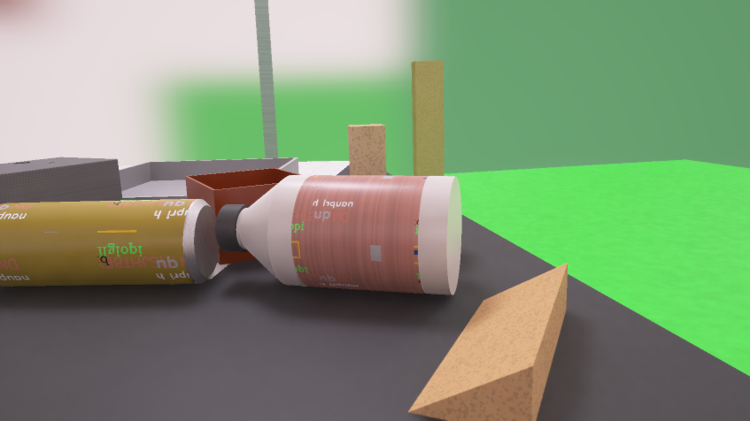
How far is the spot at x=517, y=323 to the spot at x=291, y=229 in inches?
5.3

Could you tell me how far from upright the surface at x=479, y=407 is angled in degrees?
0

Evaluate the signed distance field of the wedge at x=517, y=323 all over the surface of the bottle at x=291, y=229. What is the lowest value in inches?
0.7

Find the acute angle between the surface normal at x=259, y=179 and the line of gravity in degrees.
90

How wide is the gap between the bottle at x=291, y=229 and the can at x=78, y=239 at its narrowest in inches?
0.3

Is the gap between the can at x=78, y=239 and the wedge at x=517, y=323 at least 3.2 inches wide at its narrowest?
yes

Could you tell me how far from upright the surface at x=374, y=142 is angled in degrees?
0

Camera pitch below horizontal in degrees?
11

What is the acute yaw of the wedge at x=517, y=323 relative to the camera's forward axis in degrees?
24

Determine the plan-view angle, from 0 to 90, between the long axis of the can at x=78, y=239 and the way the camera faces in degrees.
87

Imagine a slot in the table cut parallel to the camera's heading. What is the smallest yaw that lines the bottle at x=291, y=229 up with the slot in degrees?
75

